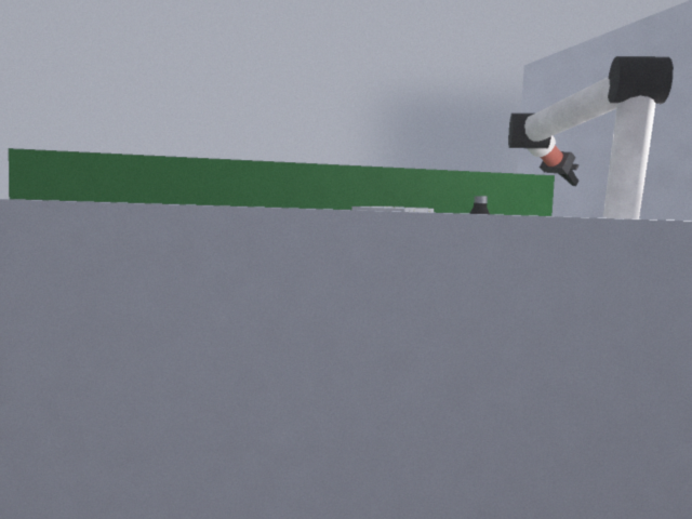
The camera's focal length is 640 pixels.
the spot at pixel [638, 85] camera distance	1.24 m
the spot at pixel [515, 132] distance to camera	1.63 m
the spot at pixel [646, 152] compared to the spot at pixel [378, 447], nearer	The spot at pixel [378, 447]
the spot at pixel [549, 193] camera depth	2.20 m
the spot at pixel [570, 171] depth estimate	1.77 m
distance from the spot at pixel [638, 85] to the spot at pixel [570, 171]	0.54 m
